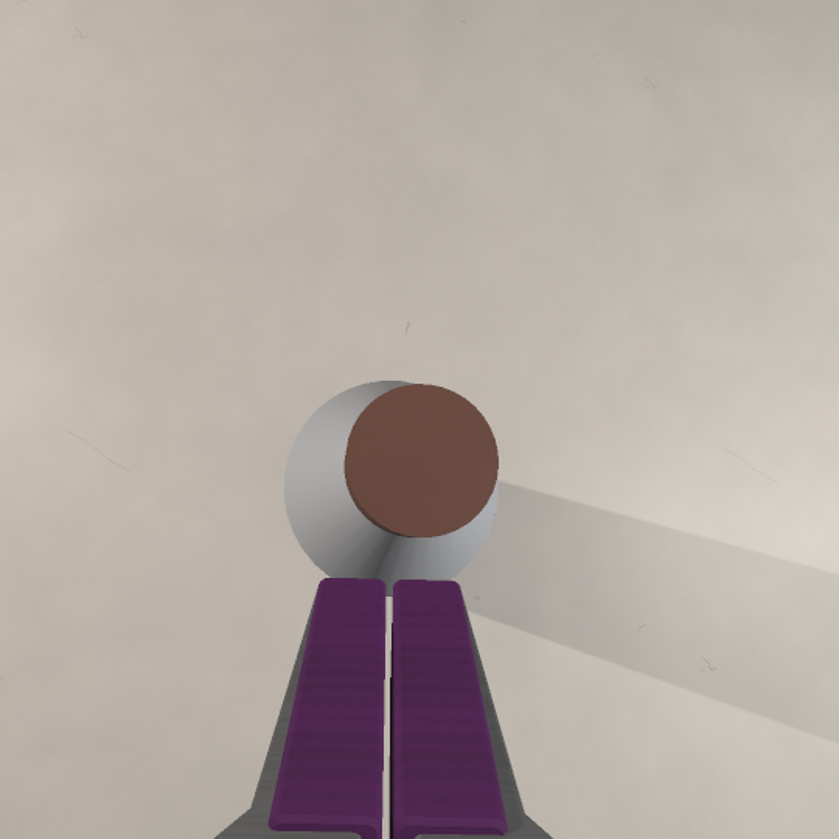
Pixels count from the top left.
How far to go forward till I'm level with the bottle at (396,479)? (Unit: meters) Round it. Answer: about 0.02 m
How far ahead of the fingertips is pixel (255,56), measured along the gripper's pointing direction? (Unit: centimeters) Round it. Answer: about 31 cm
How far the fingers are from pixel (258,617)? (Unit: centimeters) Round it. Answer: about 20 cm
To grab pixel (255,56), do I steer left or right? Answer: left
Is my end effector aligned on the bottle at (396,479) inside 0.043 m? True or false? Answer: true
